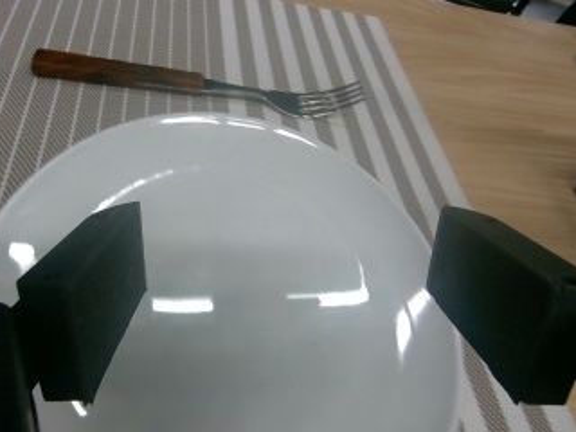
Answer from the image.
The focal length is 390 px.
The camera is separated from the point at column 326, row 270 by 7.8 inches.
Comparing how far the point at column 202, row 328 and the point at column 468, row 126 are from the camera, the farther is the point at column 468, row 126.
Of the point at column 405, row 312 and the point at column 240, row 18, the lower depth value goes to the point at column 405, row 312.
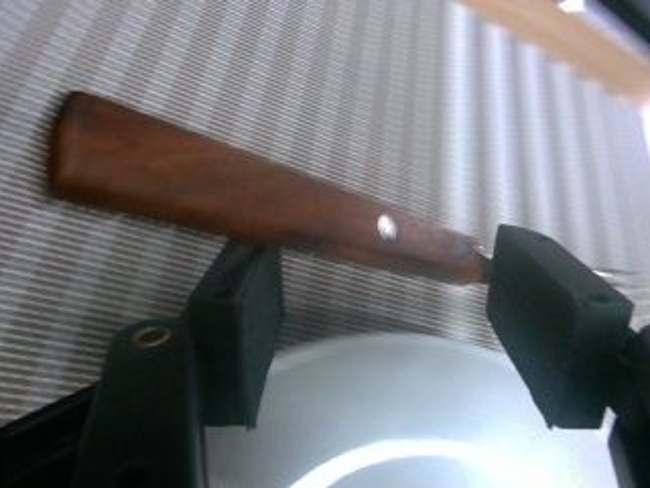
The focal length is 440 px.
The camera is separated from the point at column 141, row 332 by 2.7 inches.
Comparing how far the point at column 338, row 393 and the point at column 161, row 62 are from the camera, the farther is the point at column 161, row 62.
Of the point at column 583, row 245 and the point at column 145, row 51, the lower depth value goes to the point at column 145, row 51.
